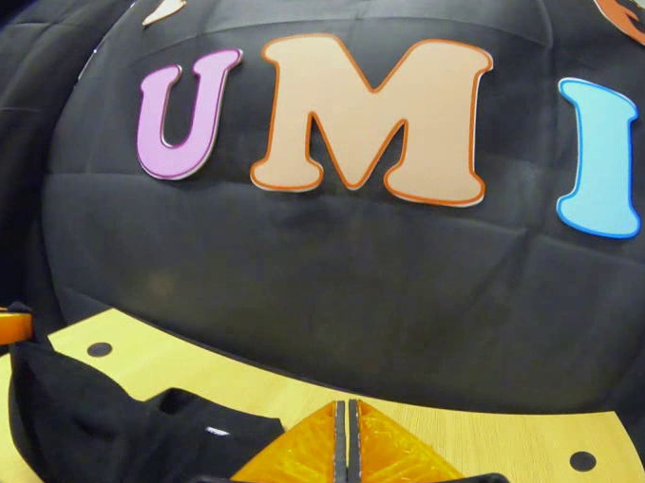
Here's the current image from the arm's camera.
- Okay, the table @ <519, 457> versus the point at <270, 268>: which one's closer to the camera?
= table @ <519, 457>
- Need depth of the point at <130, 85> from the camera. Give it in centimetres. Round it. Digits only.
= 56
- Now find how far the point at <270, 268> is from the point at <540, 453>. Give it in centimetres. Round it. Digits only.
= 55
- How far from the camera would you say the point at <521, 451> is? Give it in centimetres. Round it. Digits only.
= 27
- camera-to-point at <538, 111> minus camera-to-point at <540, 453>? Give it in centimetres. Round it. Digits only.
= 13
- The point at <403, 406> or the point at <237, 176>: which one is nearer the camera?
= point at <403, 406>
